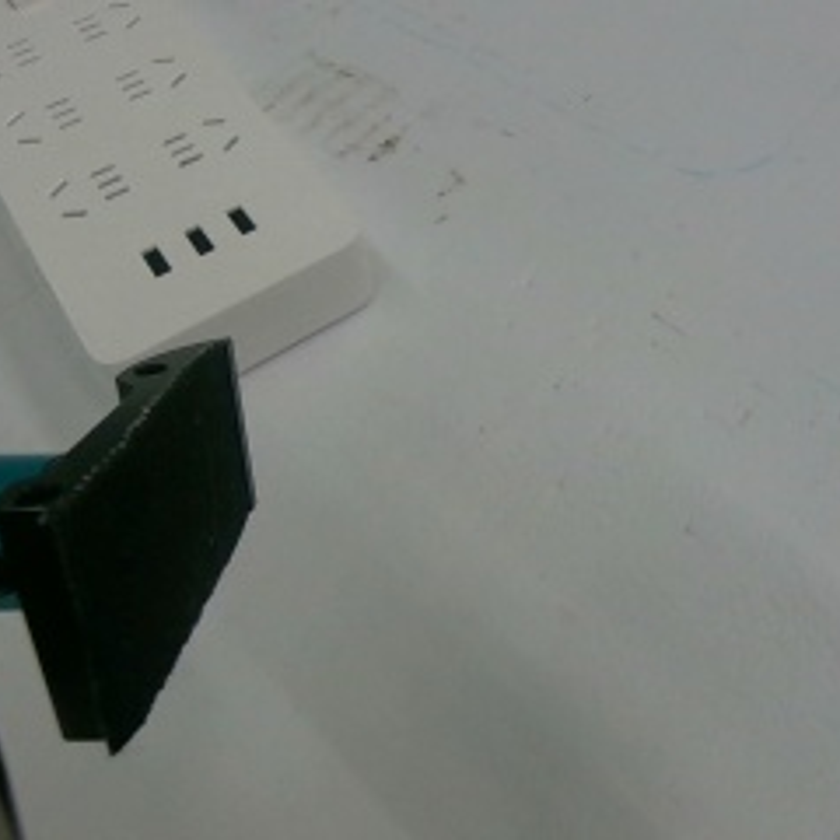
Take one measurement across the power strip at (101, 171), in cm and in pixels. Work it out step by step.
True span: about 8.4 cm
Opposite edges: (15, 219), (242, 93)
Span in the image = sqrt((242 - 15)^2 + (219 - 93)^2) = 260 px
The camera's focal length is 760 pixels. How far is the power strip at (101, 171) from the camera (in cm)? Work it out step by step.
Depth = focal length * true span / span in the image = 760 * 8.4 / 260 = 24.6 cm
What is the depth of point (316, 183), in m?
0.239
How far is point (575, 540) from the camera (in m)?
0.210
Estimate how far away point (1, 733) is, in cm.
18.4
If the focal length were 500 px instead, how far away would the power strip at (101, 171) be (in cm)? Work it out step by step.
Depth = focal length * true span / span in the image = 500 * 8.4 / 260 = 16.2 cm
